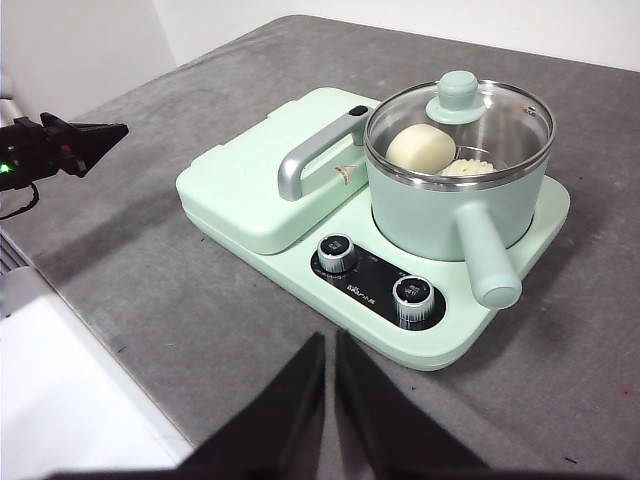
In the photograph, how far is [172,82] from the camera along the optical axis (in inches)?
35.44

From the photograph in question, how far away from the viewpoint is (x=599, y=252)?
451 millimetres

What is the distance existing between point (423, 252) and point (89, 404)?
0.332 m

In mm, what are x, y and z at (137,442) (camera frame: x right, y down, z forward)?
(-159, 170, 378)

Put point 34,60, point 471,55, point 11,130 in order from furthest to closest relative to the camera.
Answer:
point 34,60
point 471,55
point 11,130

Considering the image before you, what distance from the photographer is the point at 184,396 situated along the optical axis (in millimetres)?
403

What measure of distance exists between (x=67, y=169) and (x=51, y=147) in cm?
3.0

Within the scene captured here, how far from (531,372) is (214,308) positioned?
30.4 centimetres

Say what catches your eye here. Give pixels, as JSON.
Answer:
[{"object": "glass lid", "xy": [460, 109]}]

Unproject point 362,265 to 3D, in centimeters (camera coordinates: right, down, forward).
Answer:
(3.1, 2.4, 40.7)

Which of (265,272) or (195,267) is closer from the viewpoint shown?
(265,272)

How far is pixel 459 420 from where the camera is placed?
35.3cm

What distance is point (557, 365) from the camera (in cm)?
37.4

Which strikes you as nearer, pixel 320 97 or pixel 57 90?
pixel 320 97

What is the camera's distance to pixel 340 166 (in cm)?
46.7

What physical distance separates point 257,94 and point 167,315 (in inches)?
18.96

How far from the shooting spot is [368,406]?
83mm

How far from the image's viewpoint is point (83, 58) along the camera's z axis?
4.432 feet
